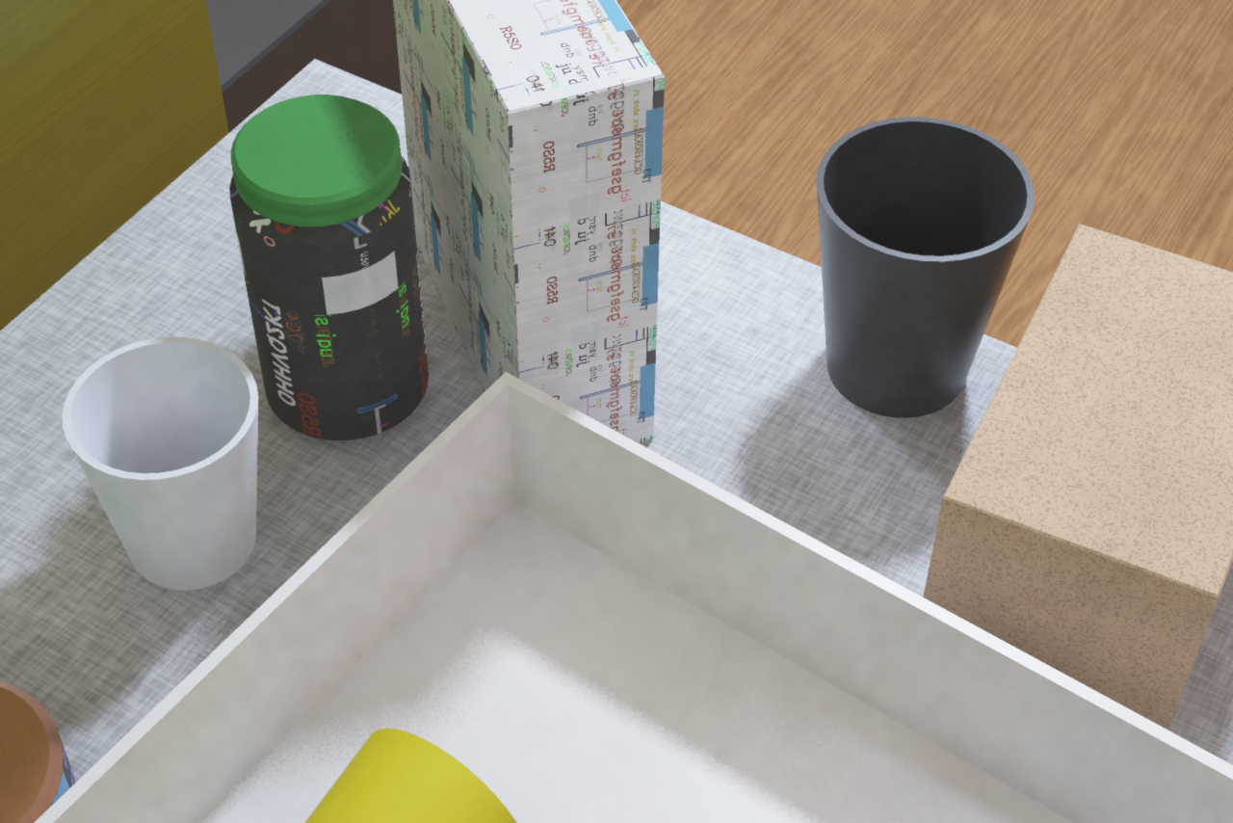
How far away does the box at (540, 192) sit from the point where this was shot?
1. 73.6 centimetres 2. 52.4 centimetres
1
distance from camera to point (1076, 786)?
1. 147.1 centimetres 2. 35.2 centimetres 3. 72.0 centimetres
3
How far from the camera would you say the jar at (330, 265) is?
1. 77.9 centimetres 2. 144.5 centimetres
1
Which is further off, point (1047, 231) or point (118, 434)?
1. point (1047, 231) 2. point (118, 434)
1
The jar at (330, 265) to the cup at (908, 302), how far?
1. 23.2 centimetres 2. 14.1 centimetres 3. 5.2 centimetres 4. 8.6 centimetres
1
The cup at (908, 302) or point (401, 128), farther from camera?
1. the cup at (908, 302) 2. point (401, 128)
2
